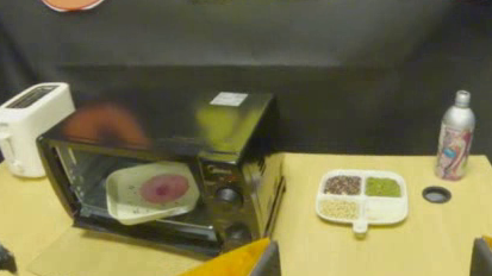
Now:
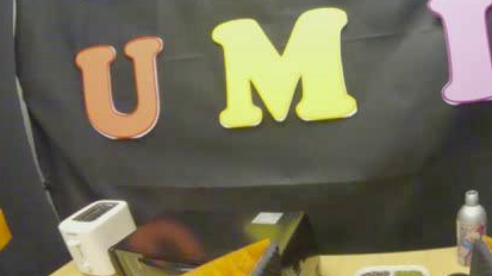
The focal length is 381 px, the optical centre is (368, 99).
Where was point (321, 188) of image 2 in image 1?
[289, 71]
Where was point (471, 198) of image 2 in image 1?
[461, 99]
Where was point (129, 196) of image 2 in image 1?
[70, 76]
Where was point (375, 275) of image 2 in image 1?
[345, 180]
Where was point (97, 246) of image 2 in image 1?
[28, 137]
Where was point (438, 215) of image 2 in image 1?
[417, 116]
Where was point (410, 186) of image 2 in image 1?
[387, 81]
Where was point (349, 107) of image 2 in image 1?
out of view
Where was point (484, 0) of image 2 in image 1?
out of view
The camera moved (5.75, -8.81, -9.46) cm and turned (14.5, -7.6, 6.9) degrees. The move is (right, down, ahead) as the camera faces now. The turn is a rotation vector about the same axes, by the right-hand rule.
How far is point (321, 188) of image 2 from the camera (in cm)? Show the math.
Match in image 1: (289, 71)
Lens distortion: too large to triangulate
Depth by eye: about 93.1 cm
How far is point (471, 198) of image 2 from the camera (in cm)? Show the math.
Match in image 1: (461, 99)
Lens distortion: too large to triangulate
Depth by eye: about 73.7 cm
